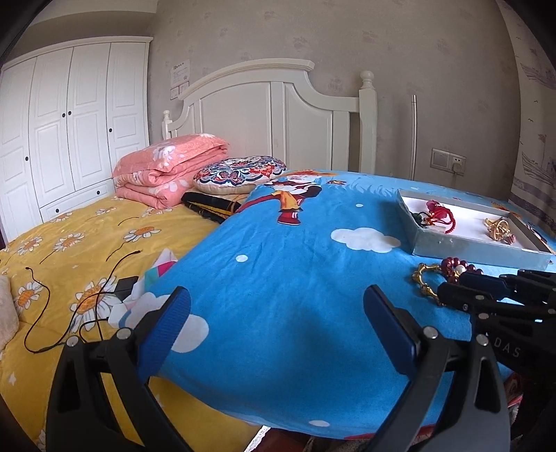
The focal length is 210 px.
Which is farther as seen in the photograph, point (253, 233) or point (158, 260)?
point (158, 260)

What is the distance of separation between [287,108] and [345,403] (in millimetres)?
1101

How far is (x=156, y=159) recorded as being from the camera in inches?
33.75

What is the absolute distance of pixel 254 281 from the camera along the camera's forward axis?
19.2 cm

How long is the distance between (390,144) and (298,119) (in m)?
0.452

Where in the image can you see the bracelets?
[448, 271]

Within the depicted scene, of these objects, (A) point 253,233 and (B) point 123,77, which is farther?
(B) point 123,77

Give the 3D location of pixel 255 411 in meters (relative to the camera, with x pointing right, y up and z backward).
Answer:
(-0.012, -0.102, -0.087)

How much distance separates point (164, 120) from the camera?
144.1 centimetres

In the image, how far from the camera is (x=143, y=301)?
16.2cm

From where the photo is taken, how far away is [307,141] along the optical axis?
963 mm

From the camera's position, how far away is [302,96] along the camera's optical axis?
876mm

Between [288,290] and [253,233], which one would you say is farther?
[253,233]

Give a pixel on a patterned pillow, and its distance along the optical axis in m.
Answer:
[240, 174], 0.716 m

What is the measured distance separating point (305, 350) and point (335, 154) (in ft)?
3.070

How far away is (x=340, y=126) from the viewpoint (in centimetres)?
85.3

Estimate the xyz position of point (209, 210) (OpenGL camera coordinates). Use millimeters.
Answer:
(-242, 65, -735)

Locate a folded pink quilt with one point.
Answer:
(167,170)

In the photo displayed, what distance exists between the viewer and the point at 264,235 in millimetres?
270

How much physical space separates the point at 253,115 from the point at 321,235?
1.017 m

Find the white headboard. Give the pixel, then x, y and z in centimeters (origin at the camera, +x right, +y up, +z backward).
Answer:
(278, 115), at (0.6, 57.5, -97.8)
